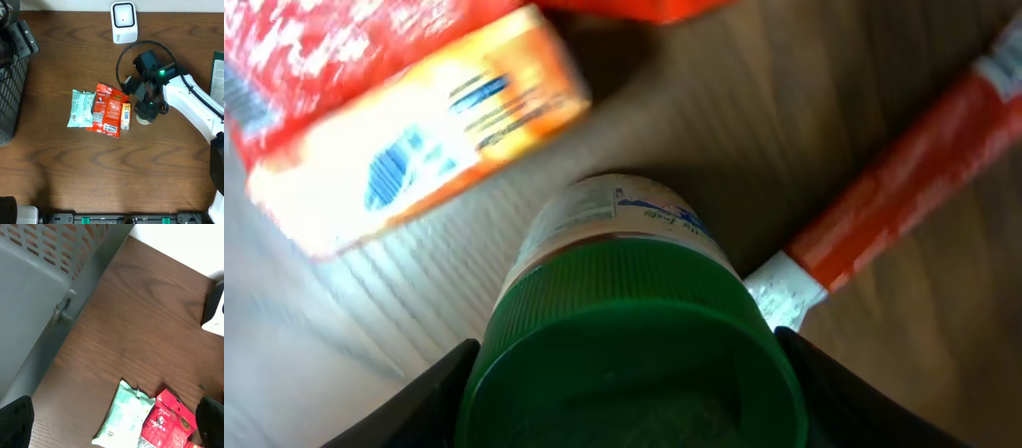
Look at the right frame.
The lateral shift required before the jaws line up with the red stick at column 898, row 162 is ninety-five millimetres to the right.
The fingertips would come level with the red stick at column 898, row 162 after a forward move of sixty-one millimetres.
